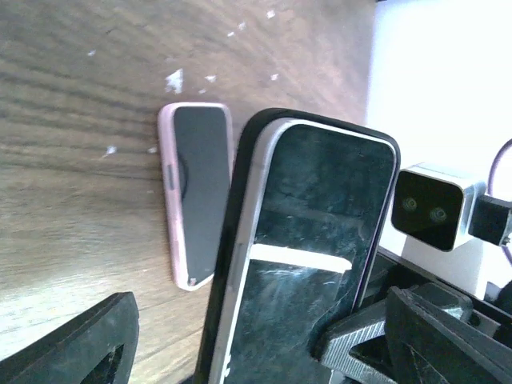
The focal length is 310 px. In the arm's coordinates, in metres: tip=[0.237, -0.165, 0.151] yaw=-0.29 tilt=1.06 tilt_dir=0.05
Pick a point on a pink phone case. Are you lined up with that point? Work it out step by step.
Pink phone case: pixel (166, 120)
Where the gripper would land, going straight down: (228, 299)
Offset right in the image ≈ 0.085 m (measured parallel to the ground, though from here the point appears left of the landing spot)
Offset up in the image ≈ 0.069 m
Image right, in the arm's axes = (cos(yaw), sin(yaw)) = (cos(-0.29), sin(-0.29)) = (0.958, -0.286)
Image up, in the arm's axes = (-sin(yaw), cos(yaw)) = (0.286, 0.958)
Move = offset right · image right + offset up · image up = 0.085 · (0.958, -0.286) + 0.069 · (0.286, 0.958) = (0.101, 0.042) m
Target = tip + move = (0.237, -0.165) + (0.101, 0.042) = (0.338, -0.123) m
Length of the move = √(0.101² + 0.042²) = 0.109 m
Lined up (within 0.02 m)? 0.109 ≥ 0.02, so no
